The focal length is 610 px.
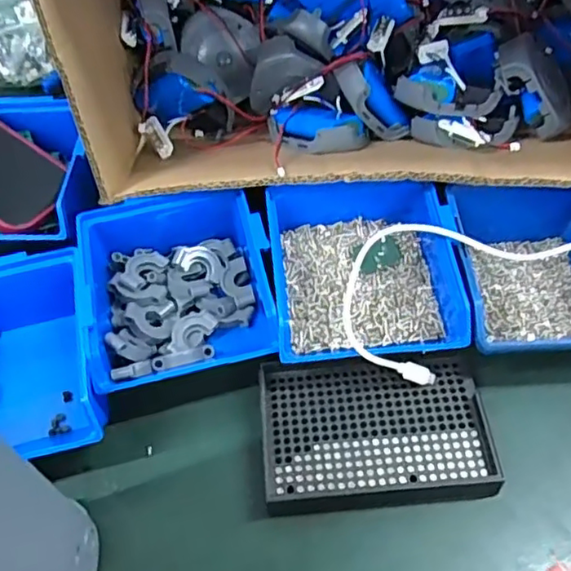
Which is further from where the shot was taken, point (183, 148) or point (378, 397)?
point (183, 148)

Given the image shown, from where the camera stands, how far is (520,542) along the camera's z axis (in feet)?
1.11

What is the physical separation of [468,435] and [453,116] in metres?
0.23

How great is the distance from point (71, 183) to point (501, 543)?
14.42 inches

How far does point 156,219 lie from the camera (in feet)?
1.46

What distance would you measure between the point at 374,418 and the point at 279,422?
0.06 meters

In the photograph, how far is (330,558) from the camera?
0.34 meters

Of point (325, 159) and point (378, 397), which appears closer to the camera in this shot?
point (378, 397)

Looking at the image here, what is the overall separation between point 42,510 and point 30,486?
0.02m

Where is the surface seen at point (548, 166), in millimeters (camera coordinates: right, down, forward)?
(188, -85, 436)

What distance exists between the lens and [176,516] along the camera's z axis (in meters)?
0.36

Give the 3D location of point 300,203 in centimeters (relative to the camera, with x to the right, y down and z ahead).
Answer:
(1.1, -5.9, 44.0)

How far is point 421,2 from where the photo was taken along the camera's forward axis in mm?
494

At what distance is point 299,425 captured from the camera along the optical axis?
0.38 meters

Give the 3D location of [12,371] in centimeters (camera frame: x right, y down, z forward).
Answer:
(-19.1, 6.0, 42.8)

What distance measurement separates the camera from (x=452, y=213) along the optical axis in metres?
0.40

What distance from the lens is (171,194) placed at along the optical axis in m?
0.43

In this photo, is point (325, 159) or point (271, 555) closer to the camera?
point (271, 555)

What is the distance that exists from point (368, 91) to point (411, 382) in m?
0.21

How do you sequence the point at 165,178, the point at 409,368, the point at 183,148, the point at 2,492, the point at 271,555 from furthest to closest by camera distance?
the point at 183,148 > the point at 165,178 > the point at 409,368 > the point at 271,555 > the point at 2,492

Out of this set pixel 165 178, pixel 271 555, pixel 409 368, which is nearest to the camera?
pixel 271 555

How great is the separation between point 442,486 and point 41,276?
0.32 meters

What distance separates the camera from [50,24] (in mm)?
346
